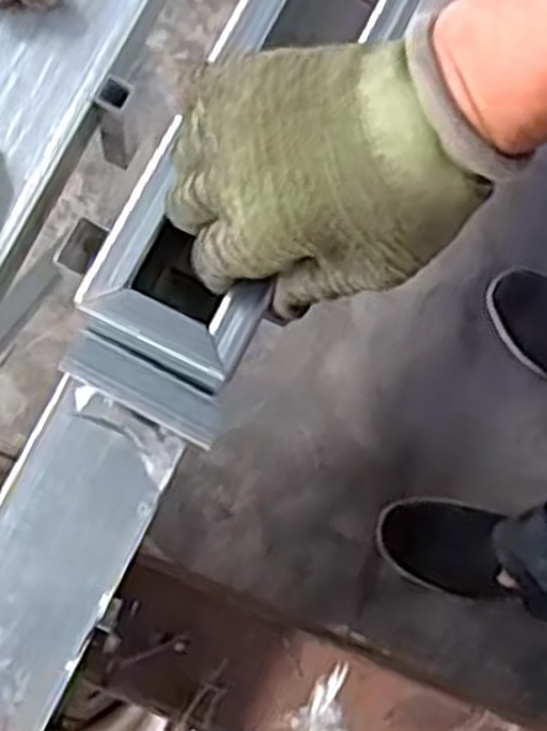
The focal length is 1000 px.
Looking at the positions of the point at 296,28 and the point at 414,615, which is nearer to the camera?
the point at 296,28

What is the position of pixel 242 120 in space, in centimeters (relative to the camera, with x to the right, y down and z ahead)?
(-1.2, -9.9, 39.4)

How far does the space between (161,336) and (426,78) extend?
16.7 cm

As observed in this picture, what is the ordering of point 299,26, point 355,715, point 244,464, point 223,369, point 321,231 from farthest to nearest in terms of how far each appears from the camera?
point 244,464 → point 355,715 → point 299,26 → point 223,369 → point 321,231

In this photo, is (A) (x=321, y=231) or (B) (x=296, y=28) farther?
(B) (x=296, y=28)

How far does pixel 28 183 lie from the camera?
58.2 cm

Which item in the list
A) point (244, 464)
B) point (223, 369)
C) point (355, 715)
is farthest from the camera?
point (244, 464)

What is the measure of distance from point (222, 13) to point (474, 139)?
3.444 feet

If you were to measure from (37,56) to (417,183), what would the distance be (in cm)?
31.2

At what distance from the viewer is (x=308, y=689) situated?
25.48 inches

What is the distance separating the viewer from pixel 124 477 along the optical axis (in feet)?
1.79

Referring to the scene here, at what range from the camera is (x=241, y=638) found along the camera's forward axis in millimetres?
646

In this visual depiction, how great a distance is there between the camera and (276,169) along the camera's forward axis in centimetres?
38.3

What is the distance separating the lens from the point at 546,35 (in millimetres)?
347

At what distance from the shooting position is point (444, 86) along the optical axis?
0.37 meters

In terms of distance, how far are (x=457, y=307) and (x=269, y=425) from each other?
11.61 inches

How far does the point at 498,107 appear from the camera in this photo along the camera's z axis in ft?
1.18

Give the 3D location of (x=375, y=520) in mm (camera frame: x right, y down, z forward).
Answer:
(127, 192, 1321)

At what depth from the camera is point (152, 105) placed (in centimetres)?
128.9

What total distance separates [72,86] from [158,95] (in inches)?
29.08

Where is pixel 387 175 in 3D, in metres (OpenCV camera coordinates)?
(0.043, -0.072, 0.378)

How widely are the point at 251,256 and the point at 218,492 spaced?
2.930 ft

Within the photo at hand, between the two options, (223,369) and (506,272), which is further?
(506,272)
